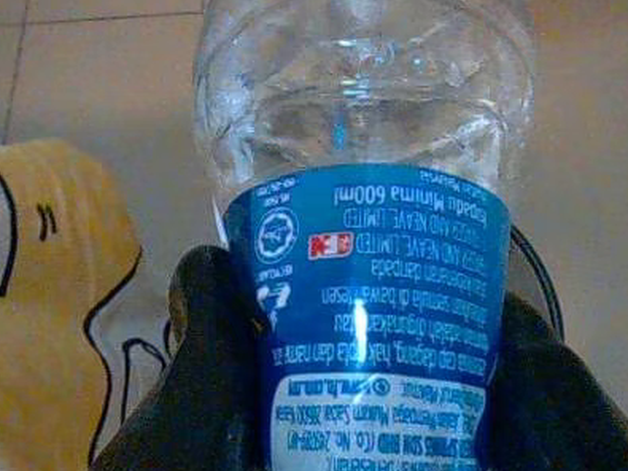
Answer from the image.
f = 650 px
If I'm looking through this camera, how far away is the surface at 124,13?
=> That's 33.6 inches.
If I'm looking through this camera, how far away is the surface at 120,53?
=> That's 33.0 inches.
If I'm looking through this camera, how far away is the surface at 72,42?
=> That's 33.4 inches.
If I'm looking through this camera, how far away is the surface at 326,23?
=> That's 3.6 inches.
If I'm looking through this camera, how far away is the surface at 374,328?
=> That's 2.8 inches.
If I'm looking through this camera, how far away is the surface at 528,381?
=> That's 2.8 inches.
